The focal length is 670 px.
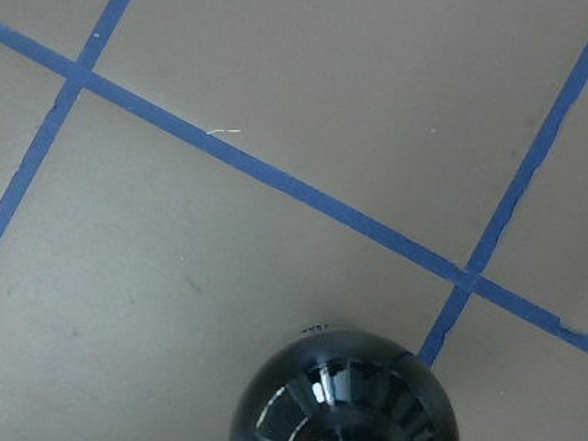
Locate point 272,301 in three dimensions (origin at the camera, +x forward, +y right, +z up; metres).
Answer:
(0.368, -0.012, -0.044)

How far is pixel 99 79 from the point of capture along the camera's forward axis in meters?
0.376

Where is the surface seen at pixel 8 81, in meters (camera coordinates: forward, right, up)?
(0.377, -0.158, 0.077)

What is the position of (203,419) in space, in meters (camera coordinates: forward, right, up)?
(0.367, -0.050, -0.109)

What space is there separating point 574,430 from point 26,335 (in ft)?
0.995

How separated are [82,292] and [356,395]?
222 millimetres

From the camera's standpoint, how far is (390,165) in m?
0.368

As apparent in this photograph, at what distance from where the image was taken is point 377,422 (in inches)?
6.99

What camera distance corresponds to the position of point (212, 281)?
0.369 metres

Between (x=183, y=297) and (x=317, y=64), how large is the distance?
0.147m

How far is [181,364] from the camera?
36.8cm

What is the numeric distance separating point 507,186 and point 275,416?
0.220m

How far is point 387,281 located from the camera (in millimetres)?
366

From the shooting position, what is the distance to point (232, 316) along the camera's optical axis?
1.208ft

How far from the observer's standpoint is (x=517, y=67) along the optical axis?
1.206 ft

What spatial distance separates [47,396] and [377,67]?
255mm

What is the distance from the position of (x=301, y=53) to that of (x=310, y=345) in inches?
8.06

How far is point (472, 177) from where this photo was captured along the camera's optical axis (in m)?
0.366
